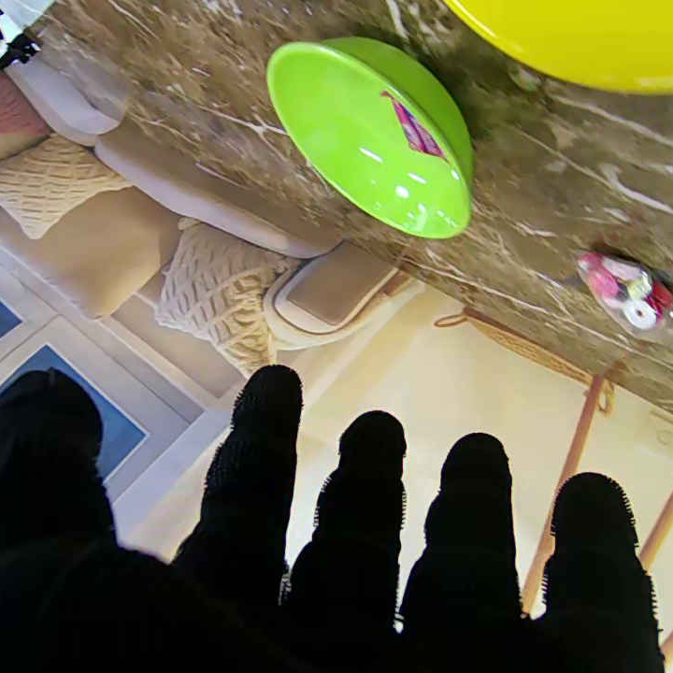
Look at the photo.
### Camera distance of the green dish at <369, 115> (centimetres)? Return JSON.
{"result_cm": 30.9}

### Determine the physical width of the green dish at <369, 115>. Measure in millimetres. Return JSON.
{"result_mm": 130}

